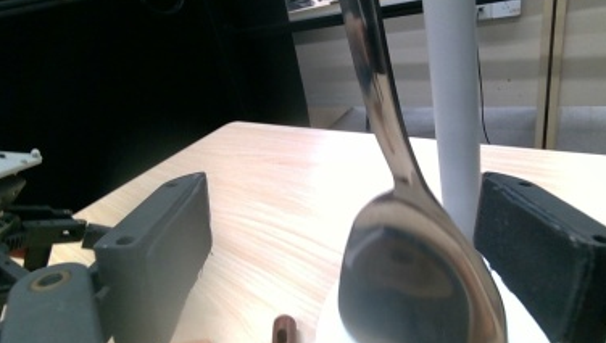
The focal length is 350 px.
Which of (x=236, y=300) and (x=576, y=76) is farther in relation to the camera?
(x=576, y=76)

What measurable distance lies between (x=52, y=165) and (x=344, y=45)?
1.250 meters

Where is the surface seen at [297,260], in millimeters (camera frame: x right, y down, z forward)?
(-5, 86, 343)

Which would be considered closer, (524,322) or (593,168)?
(524,322)

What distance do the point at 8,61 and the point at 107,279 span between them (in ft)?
4.593

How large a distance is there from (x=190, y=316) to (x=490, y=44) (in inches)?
53.59

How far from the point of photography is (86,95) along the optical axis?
4.187 ft

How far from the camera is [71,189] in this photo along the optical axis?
1280 millimetres

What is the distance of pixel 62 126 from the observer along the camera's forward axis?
123.2 cm

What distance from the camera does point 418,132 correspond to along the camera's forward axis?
1837 millimetres

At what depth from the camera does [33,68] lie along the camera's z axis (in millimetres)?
1145

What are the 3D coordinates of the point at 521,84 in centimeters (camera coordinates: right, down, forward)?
(81.3, -32.4, 127.0)

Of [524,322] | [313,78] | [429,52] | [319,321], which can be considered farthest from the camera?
[313,78]

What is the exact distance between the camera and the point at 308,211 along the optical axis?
408 mm

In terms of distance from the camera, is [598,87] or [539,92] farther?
[539,92]

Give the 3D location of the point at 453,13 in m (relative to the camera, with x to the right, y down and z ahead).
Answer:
(0.057, -0.060, 0.130)

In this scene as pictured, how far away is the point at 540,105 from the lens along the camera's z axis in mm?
1267

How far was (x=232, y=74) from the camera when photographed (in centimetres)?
152.8

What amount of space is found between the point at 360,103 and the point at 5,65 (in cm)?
134.9

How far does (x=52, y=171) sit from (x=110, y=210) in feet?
2.899

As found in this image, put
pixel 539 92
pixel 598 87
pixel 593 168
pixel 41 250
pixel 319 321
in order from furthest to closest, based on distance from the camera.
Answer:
pixel 539 92, pixel 598 87, pixel 593 168, pixel 41 250, pixel 319 321

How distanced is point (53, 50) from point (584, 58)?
1.767 metres

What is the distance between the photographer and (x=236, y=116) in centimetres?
164.7
